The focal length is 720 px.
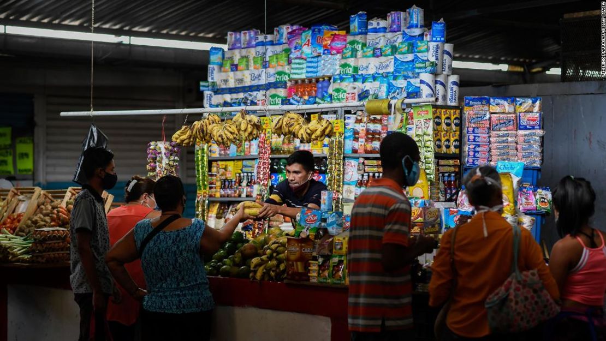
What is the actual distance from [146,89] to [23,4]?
12.9 ft

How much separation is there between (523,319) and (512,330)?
8cm

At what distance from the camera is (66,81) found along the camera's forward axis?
12.3 metres

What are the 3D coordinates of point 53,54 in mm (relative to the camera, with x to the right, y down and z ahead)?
(-3625, -1683, 10422)

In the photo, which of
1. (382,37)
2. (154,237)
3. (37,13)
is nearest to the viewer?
(154,237)

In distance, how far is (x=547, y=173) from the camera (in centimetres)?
995

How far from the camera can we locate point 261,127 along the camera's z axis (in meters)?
7.14

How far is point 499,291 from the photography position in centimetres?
337

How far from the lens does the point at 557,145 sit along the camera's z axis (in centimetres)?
989

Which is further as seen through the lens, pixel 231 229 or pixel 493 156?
pixel 493 156

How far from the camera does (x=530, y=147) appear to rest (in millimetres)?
8305

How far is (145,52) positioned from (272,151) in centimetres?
350

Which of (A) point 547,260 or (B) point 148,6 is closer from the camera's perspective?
(A) point 547,260

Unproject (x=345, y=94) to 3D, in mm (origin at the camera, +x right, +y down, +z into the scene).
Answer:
(491, -881, 8320)

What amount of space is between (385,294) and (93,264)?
2174 millimetres

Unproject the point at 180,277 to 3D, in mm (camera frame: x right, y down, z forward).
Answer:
(-729, 643, 4281)

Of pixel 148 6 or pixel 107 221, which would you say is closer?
pixel 107 221

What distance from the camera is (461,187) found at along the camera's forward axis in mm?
8250

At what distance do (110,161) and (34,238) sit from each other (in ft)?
5.81

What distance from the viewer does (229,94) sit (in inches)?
375

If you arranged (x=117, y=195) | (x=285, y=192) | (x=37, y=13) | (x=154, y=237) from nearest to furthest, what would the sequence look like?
(x=154, y=237)
(x=285, y=192)
(x=37, y=13)
(x=117, y=195)

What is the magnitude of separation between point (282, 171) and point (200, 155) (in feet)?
3.97

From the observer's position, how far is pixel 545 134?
10078 millimetres
